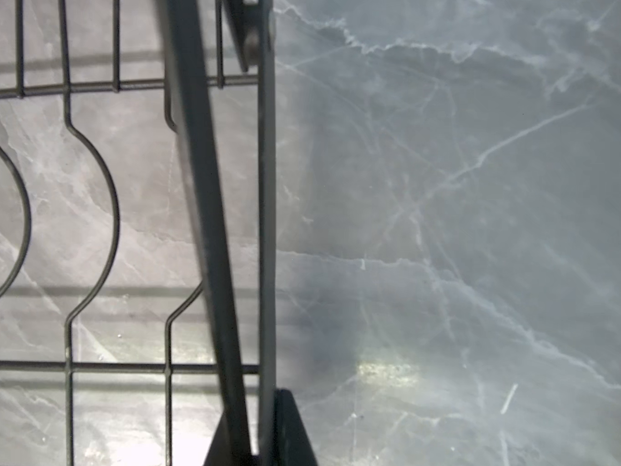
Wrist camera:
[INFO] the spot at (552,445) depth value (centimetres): 13.2
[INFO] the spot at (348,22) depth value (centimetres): 12.6
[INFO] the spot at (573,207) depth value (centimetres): 13.3
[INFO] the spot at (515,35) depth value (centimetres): 13.1
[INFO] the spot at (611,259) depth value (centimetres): 13.4
